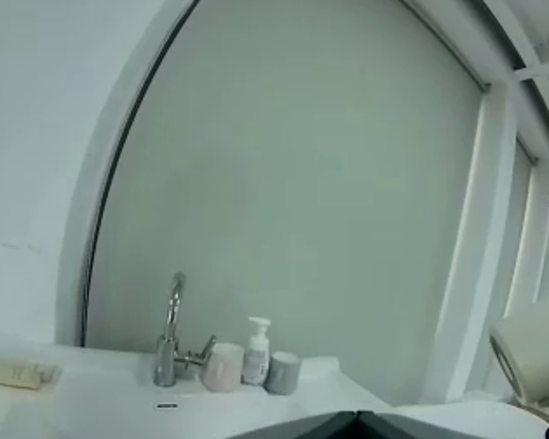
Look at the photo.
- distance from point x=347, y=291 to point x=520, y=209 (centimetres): 193.6
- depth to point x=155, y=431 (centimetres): 43.0
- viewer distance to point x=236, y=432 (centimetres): 48.3
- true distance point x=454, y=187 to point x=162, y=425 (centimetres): 159.6
